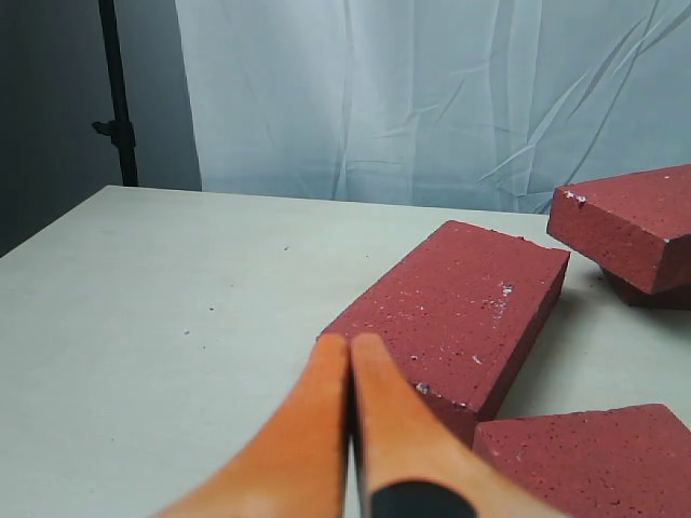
approach-axis distance from the gripper tips to the angled brick at (465, 308): 26.0 cm.
the angled brick at (465, 308) lateral side relative to the gripper: Right.
